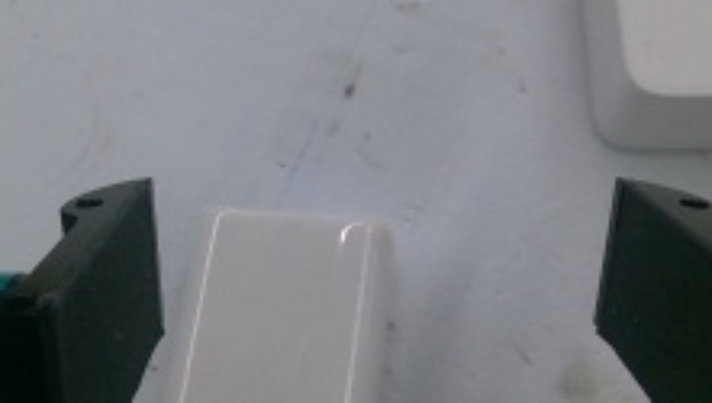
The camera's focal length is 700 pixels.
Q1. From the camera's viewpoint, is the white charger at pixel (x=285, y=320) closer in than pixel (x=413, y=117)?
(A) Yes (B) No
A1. (A) Yes

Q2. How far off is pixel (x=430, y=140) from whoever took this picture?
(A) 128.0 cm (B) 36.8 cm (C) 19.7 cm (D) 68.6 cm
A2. (C) 19.7 cm

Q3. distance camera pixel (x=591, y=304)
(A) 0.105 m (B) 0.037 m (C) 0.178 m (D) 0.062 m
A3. (C) 0.178 m

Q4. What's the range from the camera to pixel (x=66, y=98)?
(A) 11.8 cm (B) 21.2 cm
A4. (B) 21.2 cm

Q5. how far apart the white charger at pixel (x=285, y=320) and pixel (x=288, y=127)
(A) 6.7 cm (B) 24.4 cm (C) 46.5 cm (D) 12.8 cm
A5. (A) 6.7 cm

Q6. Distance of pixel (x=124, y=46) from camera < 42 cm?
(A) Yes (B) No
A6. (A) Yes

